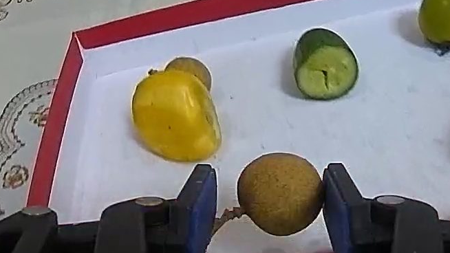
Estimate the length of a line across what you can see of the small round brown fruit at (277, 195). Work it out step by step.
Physical span ≈ 2.3 cm
Edges: (252, 221), (310, 163)
Span in the image = √((310 - 252)² + (221 - 163)²) = 82 px
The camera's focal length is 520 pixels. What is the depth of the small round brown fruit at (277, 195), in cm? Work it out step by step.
Distance = focal length × physical span / span in the image = 520 × 2.3 / 82 = 14.6 cm
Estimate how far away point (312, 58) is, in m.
0.257
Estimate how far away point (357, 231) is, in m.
0.100
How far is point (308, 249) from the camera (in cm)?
19.6
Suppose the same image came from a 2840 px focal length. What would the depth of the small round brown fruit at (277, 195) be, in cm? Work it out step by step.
Distance = focal length × physical span / span in the image = 2840 × 2.3 / 82 = 79.7 cm
